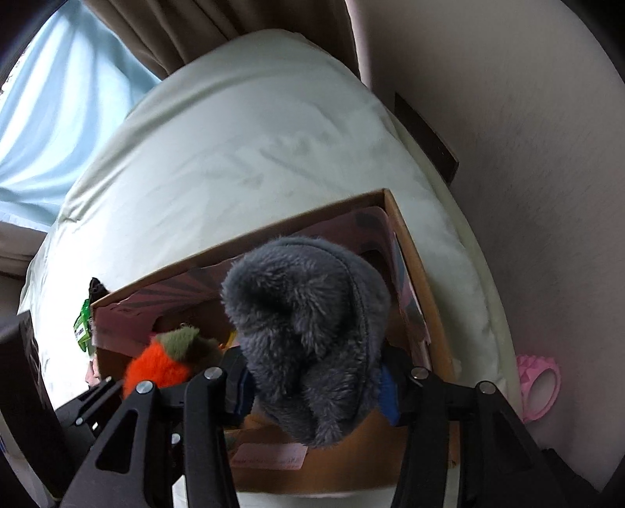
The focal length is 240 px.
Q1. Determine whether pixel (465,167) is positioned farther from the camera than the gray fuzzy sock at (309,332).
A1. yes

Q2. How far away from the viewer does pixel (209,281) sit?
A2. 17.9 cm

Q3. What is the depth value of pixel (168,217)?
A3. 29.4 cm

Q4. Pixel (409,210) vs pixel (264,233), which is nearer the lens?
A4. pixel (264,233)

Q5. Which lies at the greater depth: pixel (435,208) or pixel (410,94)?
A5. pixel (410,94)

